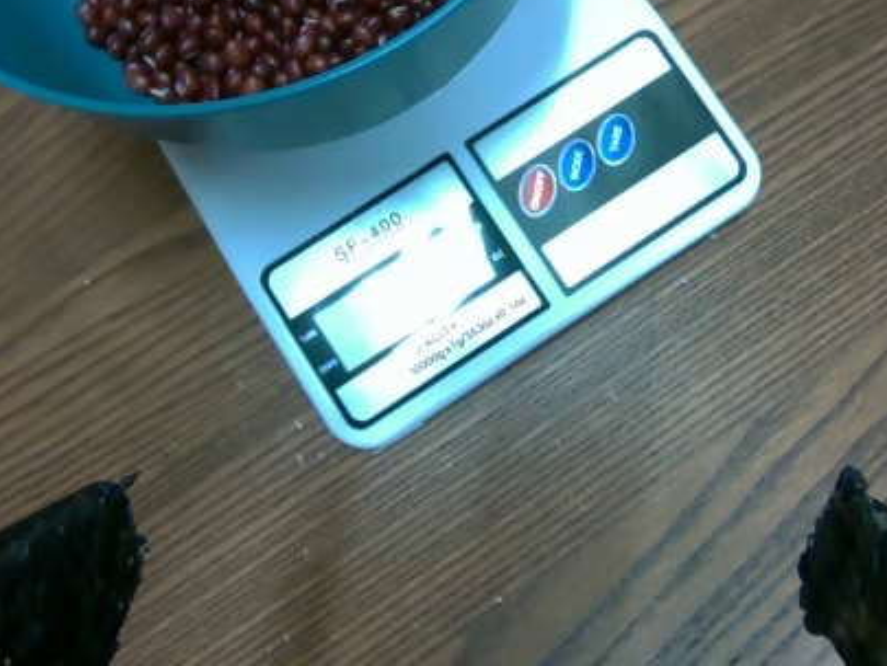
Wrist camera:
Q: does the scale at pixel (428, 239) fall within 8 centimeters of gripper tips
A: nope
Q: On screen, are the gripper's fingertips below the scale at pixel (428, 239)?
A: yep
